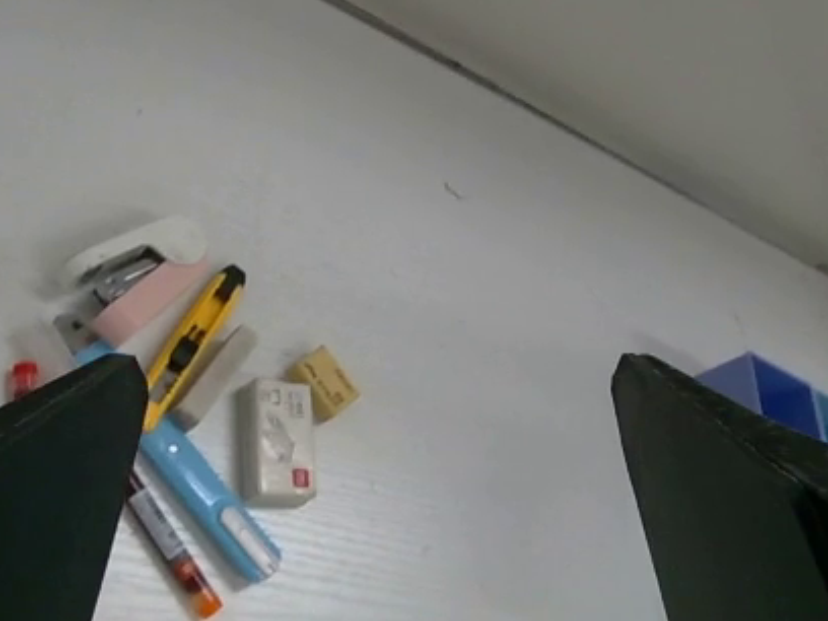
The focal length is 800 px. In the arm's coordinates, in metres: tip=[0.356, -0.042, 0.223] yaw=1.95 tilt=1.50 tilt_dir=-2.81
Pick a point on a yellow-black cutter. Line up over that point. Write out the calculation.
Yellow-black cutter: pixel (195, 337)
Going straight down, the gripper lands at: (60, 593)
Error right in the image ≈ 0.031 m
Error up in the image ≈ 0.116 m
Image right, in the arm's axes = (cos(yaw), sin(yaw)) = (cos(1.95), sin(1.95)) = (-0.370, 0.929)
Image up, in the arm's axes = (-sin(yaw), cos(yaw)) = (-0.929, -0.370)
Move = error right * image right + error up * image up = 0.031 * (-0.370, 0.929) + 0.116 * (-0.929, -0.370) = (-0.119, -0.014) m
New position = tip + move = (0.356, -0.042) + (-0.119, -0.014) = (0.237, -0.056) m
Distance to move = sqrt((-0.119)^2 + (-0.014)^2) = 0.120 m
Lined up before moving (within 0.02 m)? 0.120 >= 0.02, so no
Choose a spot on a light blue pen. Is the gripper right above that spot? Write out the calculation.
Light blue pen: pixel (210, 502)
Going straight down, the gripper lands at: (60, 593)
Error right in the image ≈ 0.050 m
Error up in the image ≈ 0.042 m
Image right, in the arm's axes = (cos(yaw), sin(yaw)) = (cos(1.95), sin(1.95)) = (-0.370, 0.929)
Image up, in the arm's axes = (-sin(yaw), cos(yaw)) = (-0.929, -0.370)
Move = error right * image right + error up * image up = 0.050 * (-0.370, 0.929) + 0.042 * (-0.929, -0.370) = (-0.058, 0.031) m
New position = tip + move = (0.356, -0.042) + (-0.058, 0.031) = (0.298, -0.011) m
Distance to move = sqrt((-0.058)^2 + 0.031^2) = 0.066 m
Lined up (within 0.02 m)? 0.066 >= 0.02, so no
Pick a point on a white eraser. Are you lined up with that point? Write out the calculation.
White eraser: pixel (283, 441)
Going straight down, the gripper lands at: (60, 593)
Error right in the image ≈ 0.079 m
Error up in the image ≈ 0.075 m
Image right, in the arm's axes = (cos(yaw), sin(yaw)) = (cos(1.95), sin(1.95)) = (-0.370, 0.929)
Image up, in the arm's axes = (-sin(yaw), cos(yaw)) = (-0.929, -0.370)
Move = error right * image right + error up * image up = 0.079 * (-0.370, 0.929) + 0.075 * (-0.929, -0.370) = (-0.099, 0.046) m
New position = tip + move = (0.356, -0.042) + (-0.099, 0.046) = (0.257, 0.004) m
Distance to move = sqrt((-0.099)^2 + 0.046^2) = 0.109 m
Lined up (within 0.02 m)? 0.109 >= 0.02, so no
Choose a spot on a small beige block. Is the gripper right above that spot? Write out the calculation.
Small beige block: pixel (325, 380)
Going straight down, the gripper lands at: (60, 593)
Error right in the image ≈ 0.100 m
Error up in the image ≈ 0.114 m
Image right, in the arm's axes = (cos(yaw), sin(yaw)) = (cos(1.95), sin(1.95)) = (-0.370, 0.929)
Image up, in the arm's axes = (-sin(yaw), cos(yaw)) = (-0.929, -0.370)
Move = error right * image right + error up * image up = 0.100 * (-0.370, 0.929) + 0.114 * (-0.929, -0.370) = (-0.143, 0.051) m
New position = tip + move = (0.356, -0.042) + (-0.143, 0.051) = (0.213, 0.009) m
Distance to move = sqrt((-0.143)^2 + 0.051^2) = 0.152 m
Lined up (within 0.02 m)? 0.152 >= 0.02, so no
